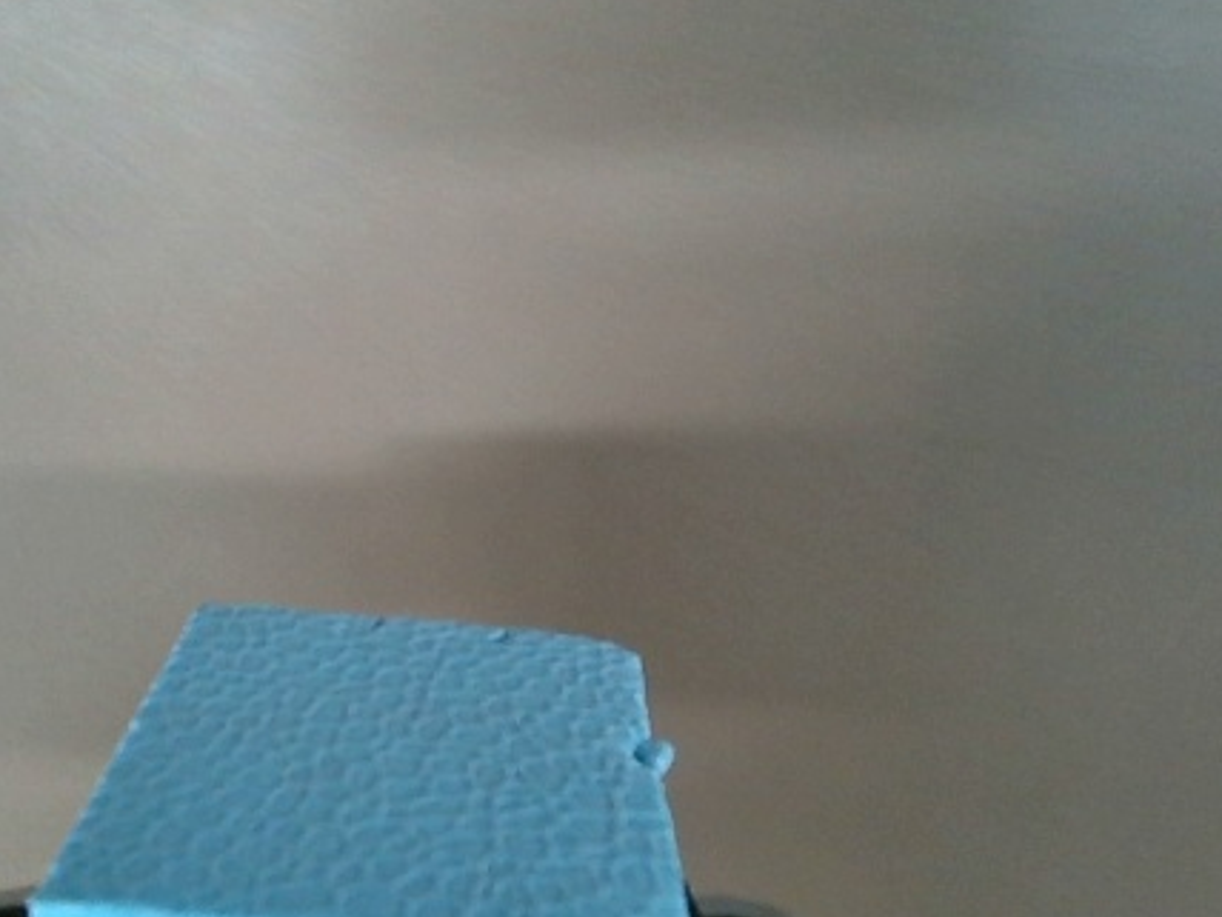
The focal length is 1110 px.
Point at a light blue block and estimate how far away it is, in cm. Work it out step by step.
Location: (361, 887)
Edges: (52, 867), (678, 867)
Span in the image = 678 - 52 = 626 px
Actual span ≈ 5.9 cm
Depth = focal length * actual span / span in the image = 1110 * 5.9 / 626 = 10.5 cm
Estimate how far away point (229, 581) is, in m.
0.223
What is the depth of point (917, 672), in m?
0.224
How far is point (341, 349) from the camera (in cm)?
20.6
